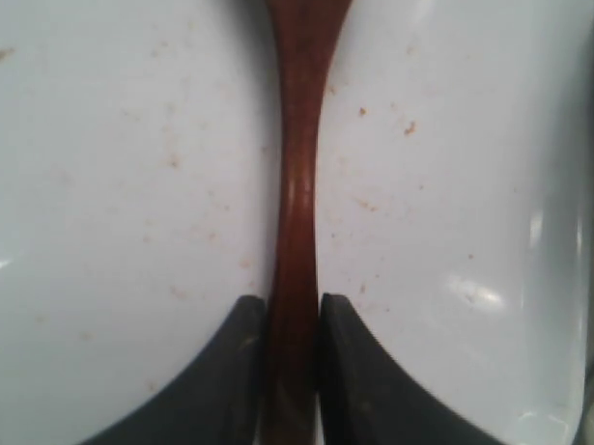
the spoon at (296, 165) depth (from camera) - 105 millimetres
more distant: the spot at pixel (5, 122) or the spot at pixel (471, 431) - The spot at pixel (5, 122)
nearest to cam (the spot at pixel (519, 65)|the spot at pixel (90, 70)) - The spot at pixel (90, 70)
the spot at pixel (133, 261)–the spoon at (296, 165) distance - 46 millimetres
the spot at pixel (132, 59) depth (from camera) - 107 millimetres
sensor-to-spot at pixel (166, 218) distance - 117 millimetres
